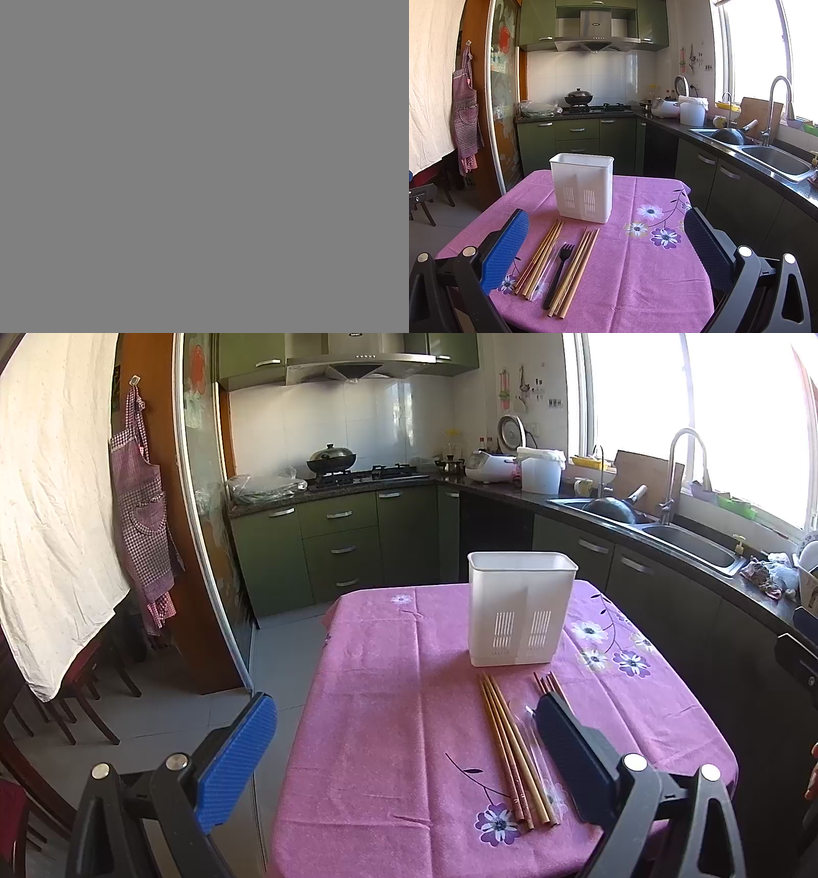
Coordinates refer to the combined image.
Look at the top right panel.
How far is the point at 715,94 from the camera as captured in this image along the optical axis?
1452mm

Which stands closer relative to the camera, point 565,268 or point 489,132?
point 565,268

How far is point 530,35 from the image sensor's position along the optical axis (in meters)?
1.582

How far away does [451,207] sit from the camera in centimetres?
150.2

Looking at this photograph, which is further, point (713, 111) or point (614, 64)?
point (614, 64)

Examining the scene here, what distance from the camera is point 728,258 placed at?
6.5 cm

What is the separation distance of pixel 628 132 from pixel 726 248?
201.3cm

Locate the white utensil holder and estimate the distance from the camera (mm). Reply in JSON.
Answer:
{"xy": [582, 187], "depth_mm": 430}

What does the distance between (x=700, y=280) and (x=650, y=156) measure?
146.4 centimetres

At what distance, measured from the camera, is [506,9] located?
1.145 m

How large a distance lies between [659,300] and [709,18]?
203.8cm

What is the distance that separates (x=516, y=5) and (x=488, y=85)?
1209mm

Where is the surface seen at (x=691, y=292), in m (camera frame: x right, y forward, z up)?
(0.143, 0.268, -0.227)

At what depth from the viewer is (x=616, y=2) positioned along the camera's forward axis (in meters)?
1.592

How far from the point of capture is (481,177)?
1370 millimetres

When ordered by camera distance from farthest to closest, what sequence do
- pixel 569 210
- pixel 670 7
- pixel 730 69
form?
1. pixel 670 7
2. pixel 730 69
3. pixel 569 210

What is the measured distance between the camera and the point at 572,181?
16.93 inches

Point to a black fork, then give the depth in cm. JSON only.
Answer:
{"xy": [559, 268], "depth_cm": 32.5}

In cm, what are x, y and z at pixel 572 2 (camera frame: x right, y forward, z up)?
(-43.9, 150.1, 183.4)
